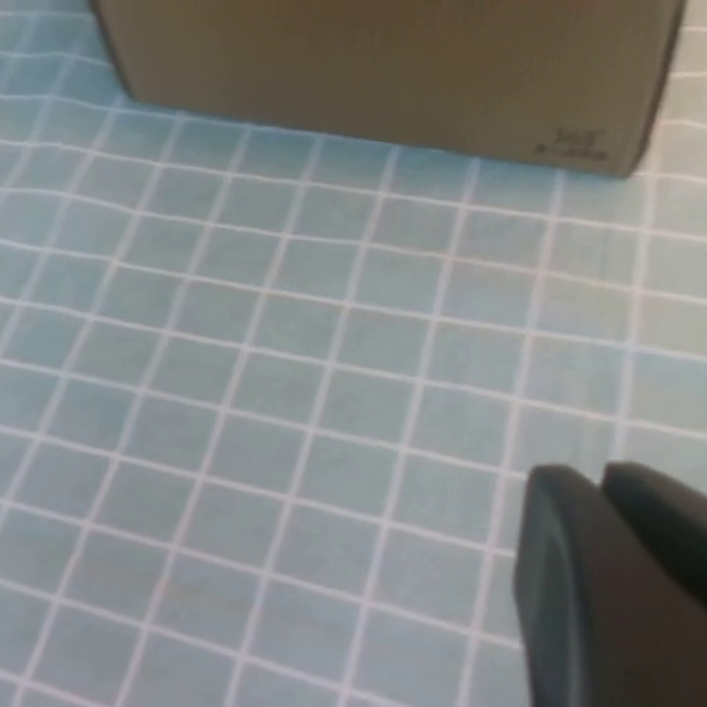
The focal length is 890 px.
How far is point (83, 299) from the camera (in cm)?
52.9
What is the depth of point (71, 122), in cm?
60.4
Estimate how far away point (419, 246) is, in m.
0.51
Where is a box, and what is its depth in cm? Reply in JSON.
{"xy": [377, 61], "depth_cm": 49.3}
